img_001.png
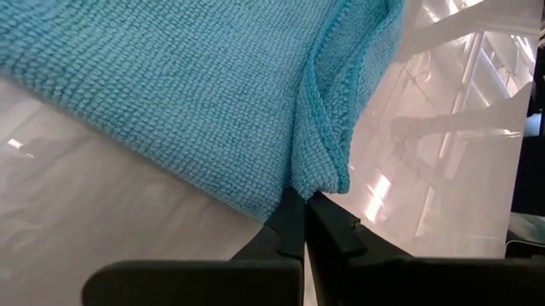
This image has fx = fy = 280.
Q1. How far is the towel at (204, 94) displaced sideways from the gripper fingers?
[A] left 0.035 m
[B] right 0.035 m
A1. [A]

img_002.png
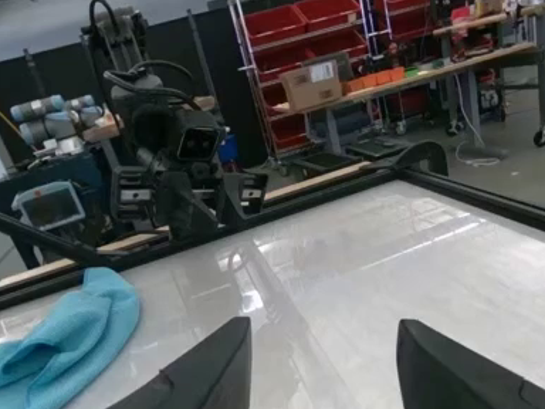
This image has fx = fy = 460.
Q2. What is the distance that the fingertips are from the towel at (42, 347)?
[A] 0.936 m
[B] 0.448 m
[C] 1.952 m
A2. [B]

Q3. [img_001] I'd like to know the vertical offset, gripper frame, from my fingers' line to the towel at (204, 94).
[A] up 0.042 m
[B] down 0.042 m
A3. [A]

